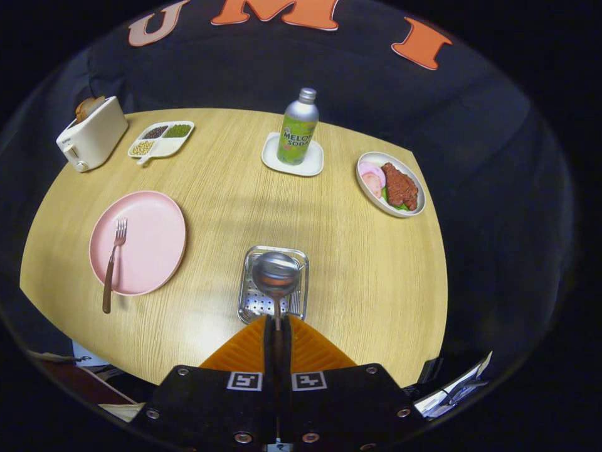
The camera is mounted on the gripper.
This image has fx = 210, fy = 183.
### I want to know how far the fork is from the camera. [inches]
7.1

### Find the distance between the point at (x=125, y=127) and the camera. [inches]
14.3

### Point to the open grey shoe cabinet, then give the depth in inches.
Not in frame

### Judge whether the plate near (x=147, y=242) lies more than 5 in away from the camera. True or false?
True

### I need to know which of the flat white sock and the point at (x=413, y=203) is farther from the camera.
Flat white sock not found

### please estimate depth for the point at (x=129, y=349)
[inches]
7.2

